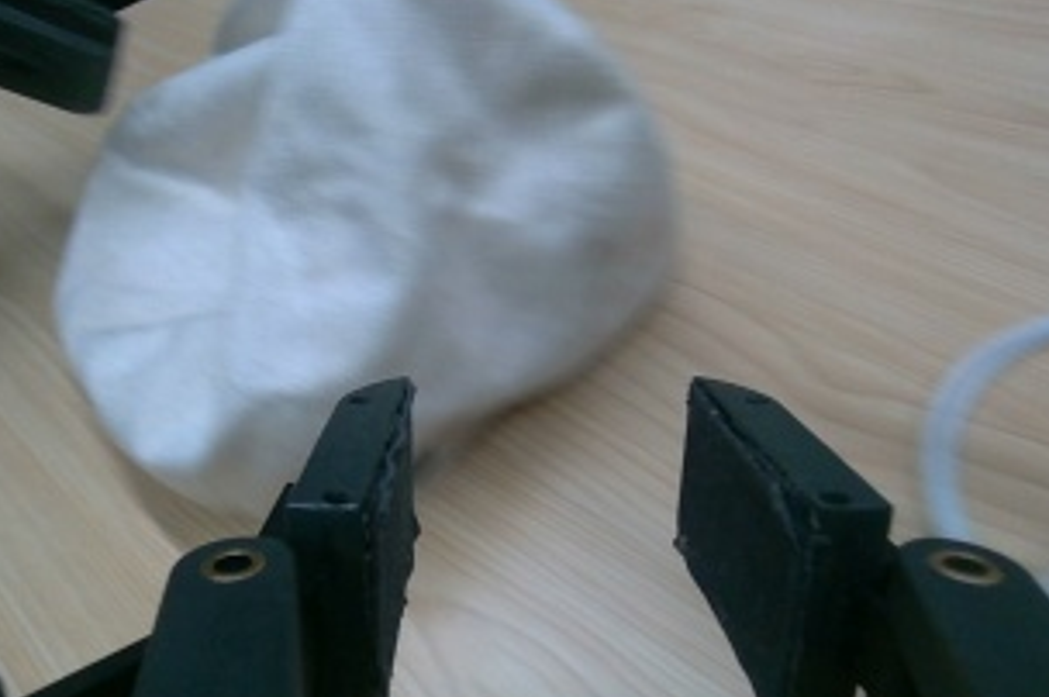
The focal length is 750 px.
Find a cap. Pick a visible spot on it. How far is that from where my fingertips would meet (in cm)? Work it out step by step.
Where the fingertips would meet: at (544, 433), depth: about 11.2 cm
Cap: at (377, 219), depth: about 15.9 cm
Forward = object depth - fingertip depth = 15.9 - 11.2 = 4.7 cm
Right of the fingertips: about -3.2 cm
Down from the fingertips: about -4.2 cm
Straight-line distance = sqrt(forward^2 + right^2 + down^2) = sqrt(4.7^2 + (-3.2)^2 + (-4.2)^2) = 7.1 cm
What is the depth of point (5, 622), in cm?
19.6
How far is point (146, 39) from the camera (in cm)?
42.3
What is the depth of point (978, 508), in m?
0.180
